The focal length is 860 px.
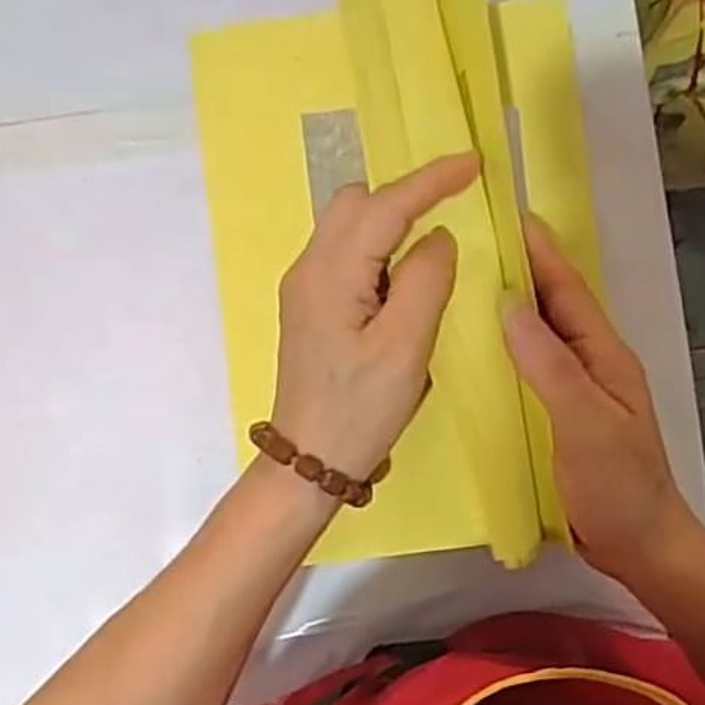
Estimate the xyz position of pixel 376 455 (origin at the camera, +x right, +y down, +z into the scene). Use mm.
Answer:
(9, 37, 306)

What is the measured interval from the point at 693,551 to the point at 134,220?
33.8 cm

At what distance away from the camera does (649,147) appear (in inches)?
18.25

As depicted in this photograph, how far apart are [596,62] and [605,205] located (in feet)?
0.246

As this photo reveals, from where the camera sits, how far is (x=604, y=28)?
1.546ft

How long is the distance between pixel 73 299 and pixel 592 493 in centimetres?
30.7

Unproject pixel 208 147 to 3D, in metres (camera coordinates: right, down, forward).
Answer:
(-0.061, -0.087, 0.389)

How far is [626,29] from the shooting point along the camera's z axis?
18.49 inches

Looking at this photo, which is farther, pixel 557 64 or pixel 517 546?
pixel 557 64

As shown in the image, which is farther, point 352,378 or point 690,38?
point 690,38

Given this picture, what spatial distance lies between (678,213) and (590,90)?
35.55 inches

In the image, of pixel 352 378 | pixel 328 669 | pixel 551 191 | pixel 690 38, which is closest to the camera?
pixel 352 378

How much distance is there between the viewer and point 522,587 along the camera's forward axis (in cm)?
44.8

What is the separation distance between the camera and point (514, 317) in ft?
0.986

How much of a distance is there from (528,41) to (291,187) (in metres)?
0.118

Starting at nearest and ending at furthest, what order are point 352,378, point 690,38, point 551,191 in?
point 352,378 → point 551,191 → point 690,38

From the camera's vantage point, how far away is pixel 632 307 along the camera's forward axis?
0.469m

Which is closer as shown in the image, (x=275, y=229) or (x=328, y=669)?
(x=275, y=229)

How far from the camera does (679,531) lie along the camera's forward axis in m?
0.293

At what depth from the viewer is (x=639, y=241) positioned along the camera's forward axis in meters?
0.467

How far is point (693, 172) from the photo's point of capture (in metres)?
1.257

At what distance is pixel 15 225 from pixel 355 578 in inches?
10.32

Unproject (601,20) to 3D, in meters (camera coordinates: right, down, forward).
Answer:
(0.135, -0.177, 0.472)
